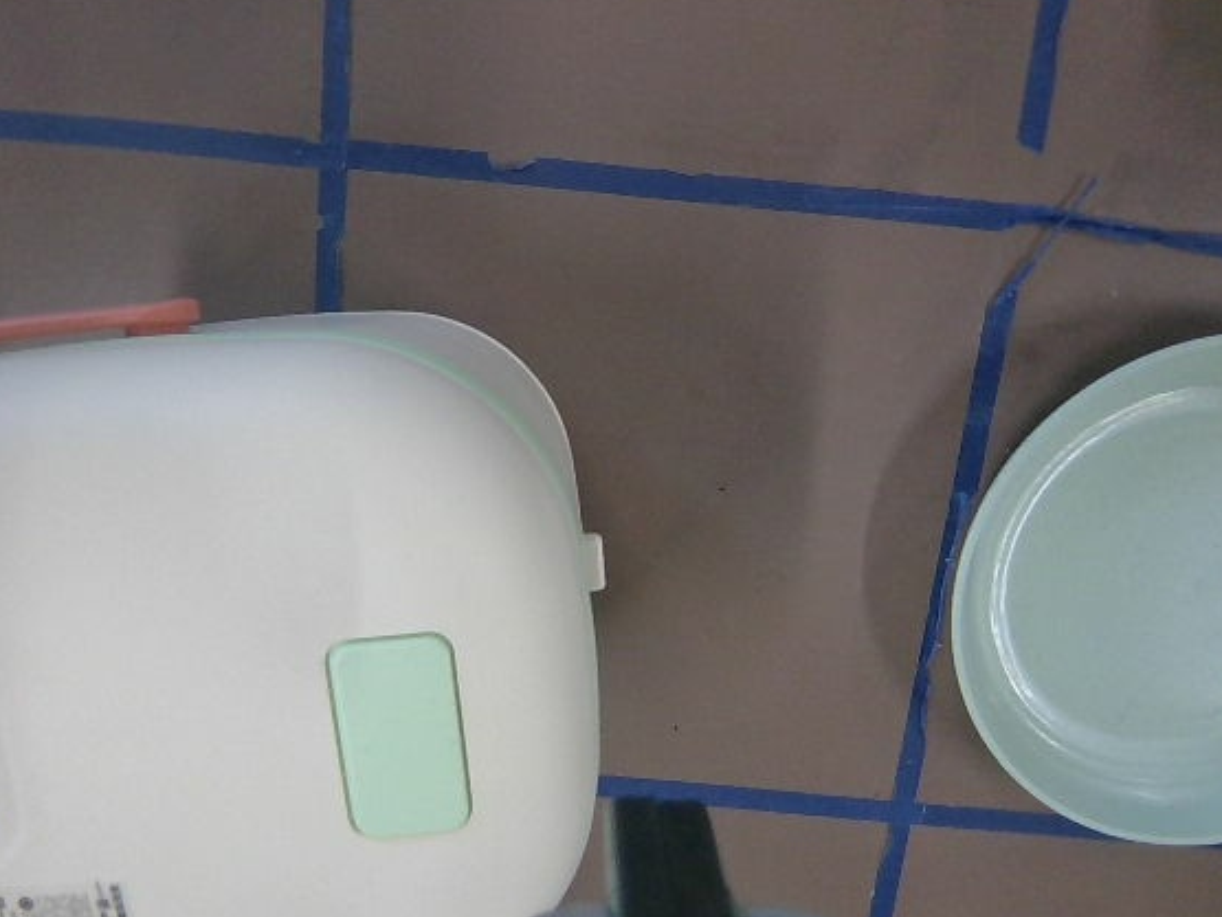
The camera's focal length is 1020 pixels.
Jaw opening for the pale green button? [inches] No need to be exact. Return JSON. Answer: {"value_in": 1}
